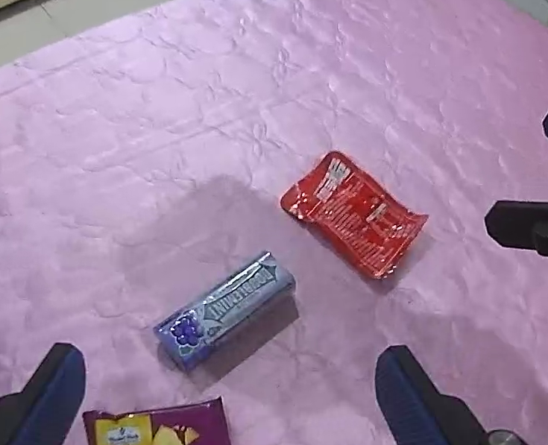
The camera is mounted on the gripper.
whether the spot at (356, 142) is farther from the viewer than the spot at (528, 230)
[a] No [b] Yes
b
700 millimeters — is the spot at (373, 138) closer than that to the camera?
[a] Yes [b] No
a
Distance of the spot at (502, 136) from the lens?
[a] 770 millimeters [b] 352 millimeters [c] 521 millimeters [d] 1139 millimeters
b
